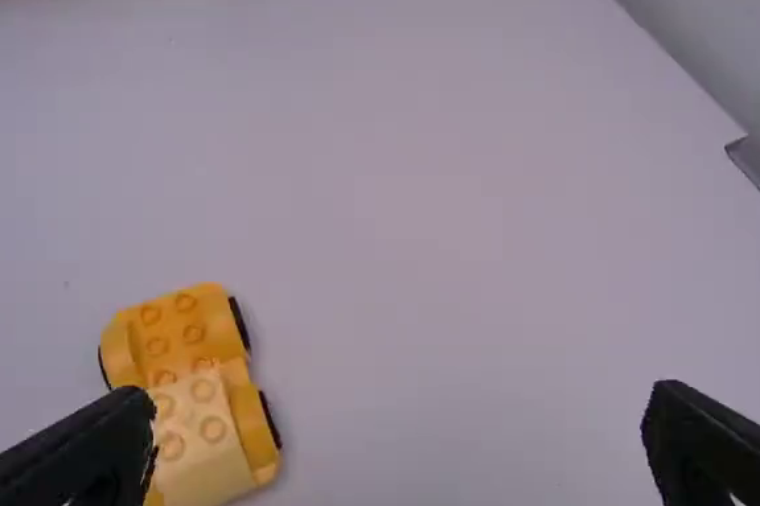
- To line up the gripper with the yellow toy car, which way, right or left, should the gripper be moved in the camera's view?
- left
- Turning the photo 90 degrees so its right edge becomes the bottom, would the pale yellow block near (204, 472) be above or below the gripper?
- above
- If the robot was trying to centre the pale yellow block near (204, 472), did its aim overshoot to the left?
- no
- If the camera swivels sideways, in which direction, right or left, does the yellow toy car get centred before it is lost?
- left
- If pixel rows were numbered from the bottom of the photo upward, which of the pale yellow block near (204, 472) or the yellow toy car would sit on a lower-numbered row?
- the pale yellow block
